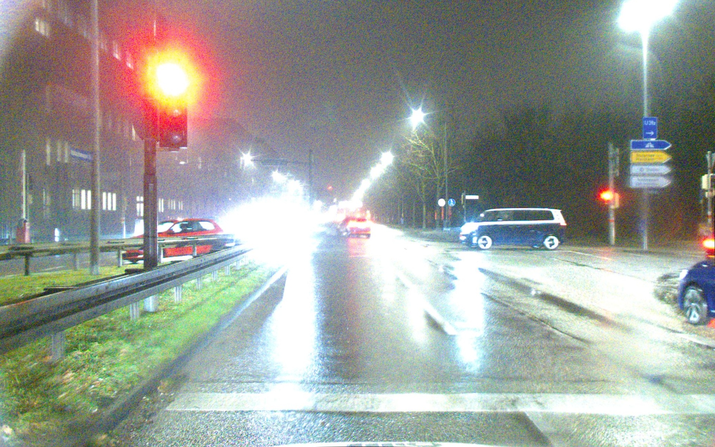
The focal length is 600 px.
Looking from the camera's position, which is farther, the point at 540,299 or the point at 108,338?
the point at 540,299

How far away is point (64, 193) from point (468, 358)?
51.5 meters

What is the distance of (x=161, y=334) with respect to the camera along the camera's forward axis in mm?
6709

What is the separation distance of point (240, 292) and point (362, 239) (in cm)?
3336

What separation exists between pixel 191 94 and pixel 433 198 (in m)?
45.3

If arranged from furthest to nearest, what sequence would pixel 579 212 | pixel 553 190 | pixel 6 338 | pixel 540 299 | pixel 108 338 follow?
1. pixel 553 190
2. pixel 579 212
3. pixel 540 299
4. pixel 108 338
5. pixel 6 338

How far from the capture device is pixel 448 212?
52927 mm

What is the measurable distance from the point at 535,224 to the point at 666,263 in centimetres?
858

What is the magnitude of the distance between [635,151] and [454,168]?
88.4 ft

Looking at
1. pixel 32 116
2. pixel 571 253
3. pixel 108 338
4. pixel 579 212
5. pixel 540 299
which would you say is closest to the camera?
pixel 108 338

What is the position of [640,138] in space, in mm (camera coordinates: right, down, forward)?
(11973, -3364, 26002)

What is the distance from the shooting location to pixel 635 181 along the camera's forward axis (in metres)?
26.0

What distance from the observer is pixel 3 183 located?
36333mm

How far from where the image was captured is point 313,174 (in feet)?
149

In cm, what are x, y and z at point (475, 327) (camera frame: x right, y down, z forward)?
(165, 151, 883)

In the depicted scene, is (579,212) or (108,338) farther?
(579,212)

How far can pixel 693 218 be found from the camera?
155 ft

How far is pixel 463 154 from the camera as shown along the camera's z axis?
2108 inches

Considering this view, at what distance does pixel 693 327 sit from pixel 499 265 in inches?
418

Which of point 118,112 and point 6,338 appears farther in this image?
point 118,112

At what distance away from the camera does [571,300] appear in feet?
38.4

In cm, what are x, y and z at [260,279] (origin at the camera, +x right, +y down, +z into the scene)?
(-227, 127, 1333)

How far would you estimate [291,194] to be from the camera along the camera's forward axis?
42.0m
